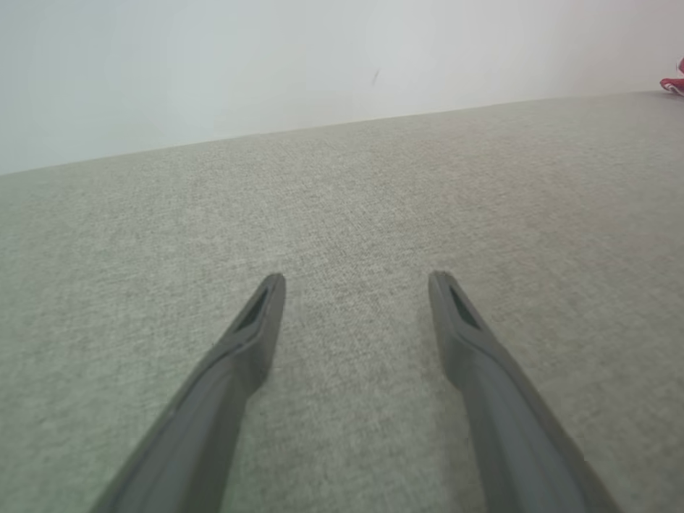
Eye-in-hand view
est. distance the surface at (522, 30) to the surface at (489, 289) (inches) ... 21.6
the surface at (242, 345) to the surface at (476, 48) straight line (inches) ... 22.0
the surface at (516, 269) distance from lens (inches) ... 4.9
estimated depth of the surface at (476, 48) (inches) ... 19.4
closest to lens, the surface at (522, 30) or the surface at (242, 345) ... surface at (242, 345)
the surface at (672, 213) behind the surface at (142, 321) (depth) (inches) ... 1.6
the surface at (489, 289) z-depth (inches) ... 4.6
